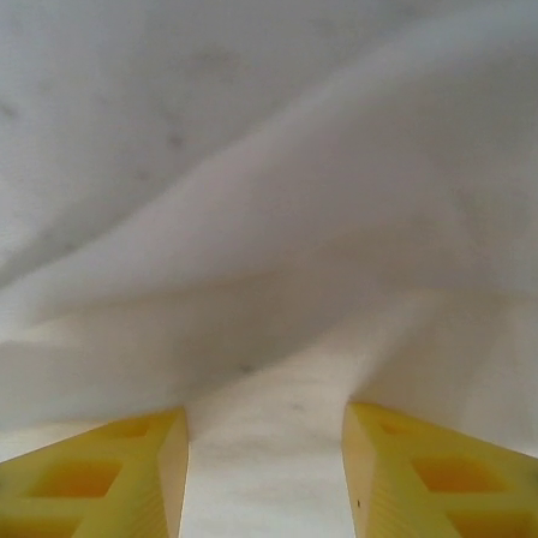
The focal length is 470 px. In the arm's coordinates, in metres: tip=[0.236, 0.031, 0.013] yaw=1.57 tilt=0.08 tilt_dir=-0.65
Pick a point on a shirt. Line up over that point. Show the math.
Shirt: at (274, 201)
Where the gripper would land: (264, 410)
Offset right in the picture ≈ 0.001 m
Offset up in the picture ≈ 0.047 m
Picture right, in the arm's axes = (cos(yaw), sin(yaw)) = (cos(1.57), sin(1.57)) = (0.001, 1.000)
Picture up, in the arm's axes = (-sin(yaw), cos(yaw)) = (-1.000, 0.001)
Move = offset right · picture right + offset up · picture up = 0.001 · (0.001, 1.000) + 0.047 · (-1.000, 0.001) = (-0.047, 0.001) m
New position = tip + move = (0.236, 0.031) + (-0.047, 0.001) = (0.189, 0.032) m
Length of the move = √((-0.047)² + 0.001²) = 0.047 m
Lined up before moving (within 0.02 m)? 0.047 ≥ 0.02, so no
